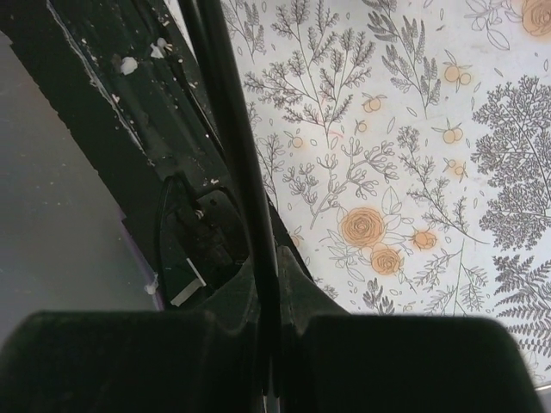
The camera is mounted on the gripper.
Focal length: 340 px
direct distance the surface at (352,349)–the surface at (355,224) - 11.1 inches
direct distance the surface at (399,175)–the surface at (408,212) - 1.4 inches
direct distance the surface at (335,249)–the surface at (195,100) - 7.3 inches
camera depth of the surface at (157,222) - 12.1 inches
deeper object, the surface at (352,349) vs the surface at (355,224) - The surface at (355,224)
the surface at (195,100) depth (from camera) - 11.7 inches
